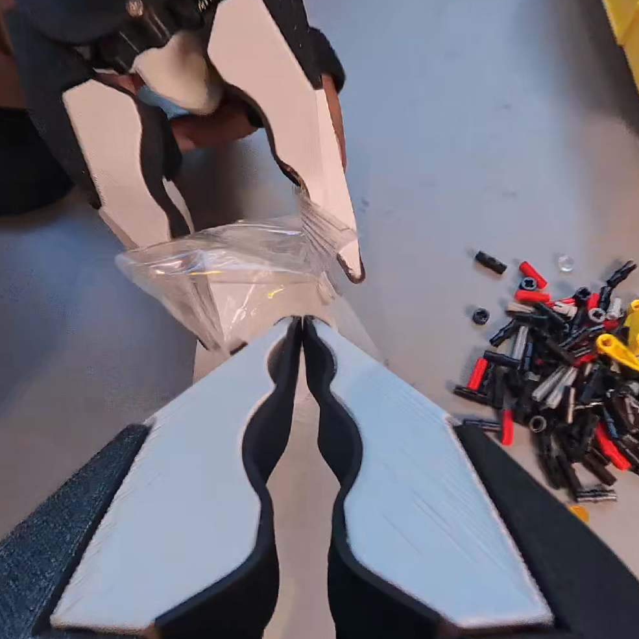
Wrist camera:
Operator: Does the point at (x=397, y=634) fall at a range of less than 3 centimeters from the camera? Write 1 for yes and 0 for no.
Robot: 0
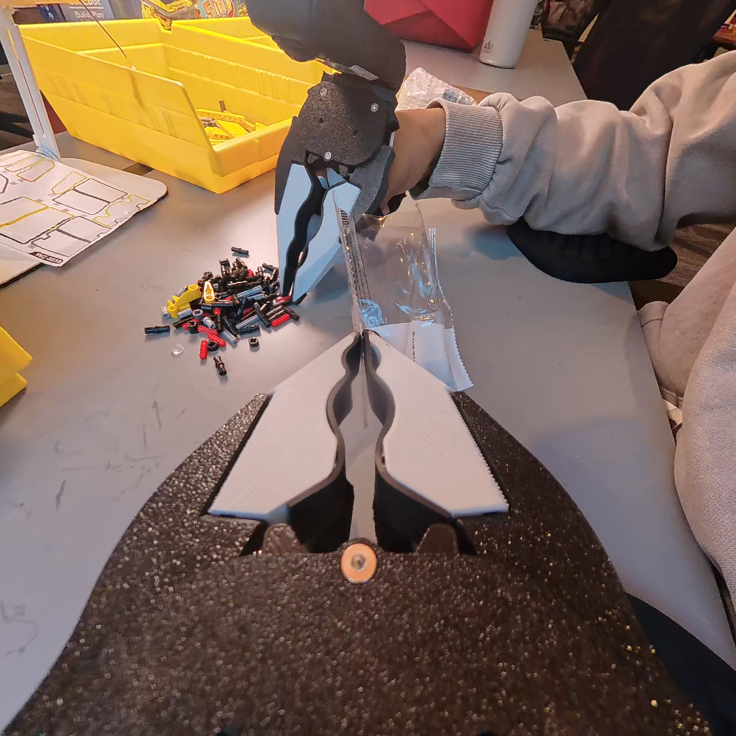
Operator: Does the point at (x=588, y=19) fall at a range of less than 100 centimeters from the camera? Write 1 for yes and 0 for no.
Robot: 0
